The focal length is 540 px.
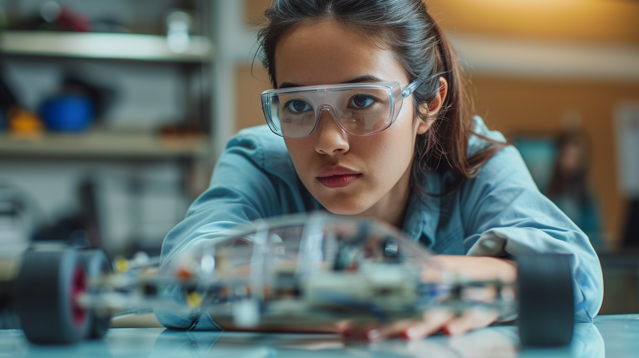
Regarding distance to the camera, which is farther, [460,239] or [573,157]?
[573,157]

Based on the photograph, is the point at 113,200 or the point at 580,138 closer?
the point at 113,200

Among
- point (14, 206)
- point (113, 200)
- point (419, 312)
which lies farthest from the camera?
point (113, 200)

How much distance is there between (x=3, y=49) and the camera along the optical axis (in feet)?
7.32

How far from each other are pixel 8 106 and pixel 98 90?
0.36 m

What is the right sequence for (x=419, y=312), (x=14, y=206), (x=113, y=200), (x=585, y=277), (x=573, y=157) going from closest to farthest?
(x=419, y=312) → (x=585, y=277) → (x=14, y=206) → (x=113, y=200) → (x=573, y=157)

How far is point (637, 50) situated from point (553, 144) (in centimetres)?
87

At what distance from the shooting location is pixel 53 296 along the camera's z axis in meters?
0.49

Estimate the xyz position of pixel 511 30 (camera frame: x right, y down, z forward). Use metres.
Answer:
(1.11, -0.86, 3.14)

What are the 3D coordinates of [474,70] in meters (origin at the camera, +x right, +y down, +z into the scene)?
(0.87, -0.60, 3.04)

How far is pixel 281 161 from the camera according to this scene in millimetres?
1003

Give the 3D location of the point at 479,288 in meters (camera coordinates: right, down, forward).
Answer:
(0.13, 0.09, 0.46)

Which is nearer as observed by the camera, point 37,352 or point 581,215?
point 37,352

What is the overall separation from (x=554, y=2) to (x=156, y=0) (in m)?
2.26

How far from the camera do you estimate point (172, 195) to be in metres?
2.62

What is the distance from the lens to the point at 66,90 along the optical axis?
2.23m

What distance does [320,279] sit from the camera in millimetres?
437

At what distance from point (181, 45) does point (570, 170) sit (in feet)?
7.15

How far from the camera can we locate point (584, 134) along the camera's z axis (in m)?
3.21

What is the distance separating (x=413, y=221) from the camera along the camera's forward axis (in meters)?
0.97

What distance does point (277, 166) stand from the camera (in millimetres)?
990

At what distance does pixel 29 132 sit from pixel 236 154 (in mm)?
1577

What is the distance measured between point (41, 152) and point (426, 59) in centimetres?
202
